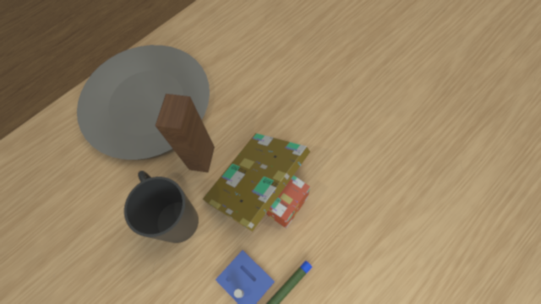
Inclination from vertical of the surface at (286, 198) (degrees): 90
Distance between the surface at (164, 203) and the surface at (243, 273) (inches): 6.8
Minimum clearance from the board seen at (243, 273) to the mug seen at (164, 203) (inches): 3.1
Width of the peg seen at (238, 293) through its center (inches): 0.4
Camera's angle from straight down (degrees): 23
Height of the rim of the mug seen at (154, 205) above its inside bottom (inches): 4.0
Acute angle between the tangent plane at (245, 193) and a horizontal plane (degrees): 35
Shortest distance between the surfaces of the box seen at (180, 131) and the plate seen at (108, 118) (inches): 0.5
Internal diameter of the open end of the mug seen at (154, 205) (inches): 3.1
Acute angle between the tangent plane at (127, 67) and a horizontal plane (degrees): 15
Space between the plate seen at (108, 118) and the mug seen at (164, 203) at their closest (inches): 2.2
